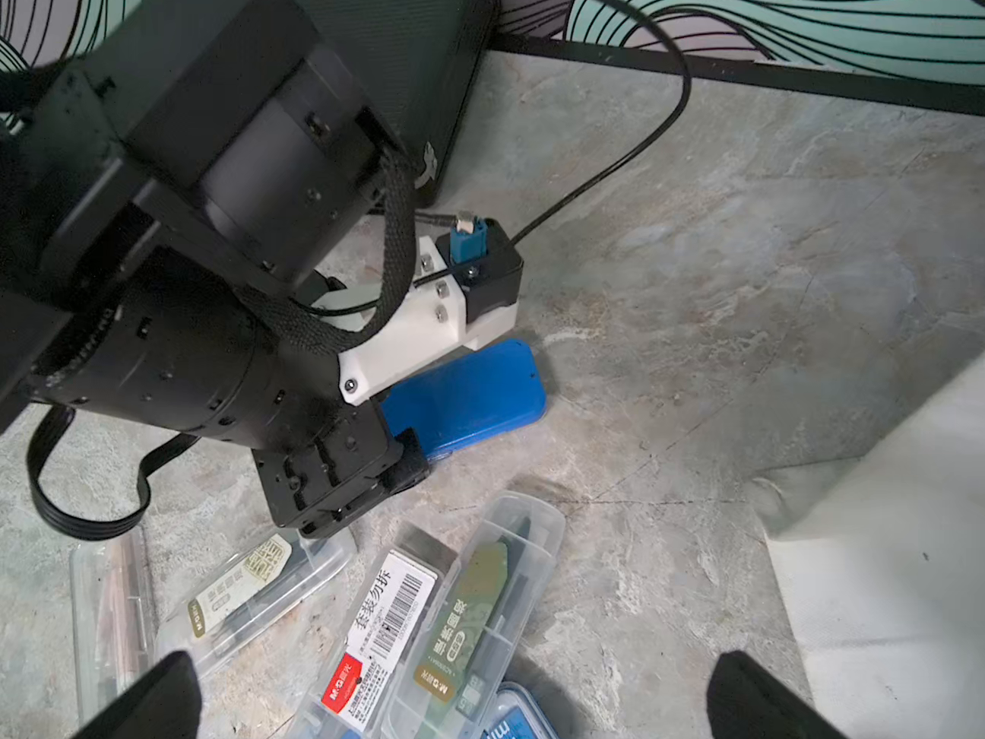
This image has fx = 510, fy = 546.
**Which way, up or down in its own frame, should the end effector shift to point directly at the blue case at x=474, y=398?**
Down.

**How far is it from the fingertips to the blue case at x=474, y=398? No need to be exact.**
9 inches.

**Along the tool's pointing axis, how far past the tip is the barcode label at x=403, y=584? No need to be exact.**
6 inches.

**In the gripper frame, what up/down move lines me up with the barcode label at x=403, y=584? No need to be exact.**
Down: 5 inches.

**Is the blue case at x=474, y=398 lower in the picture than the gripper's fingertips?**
No.

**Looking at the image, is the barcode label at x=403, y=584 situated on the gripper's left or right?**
Left.

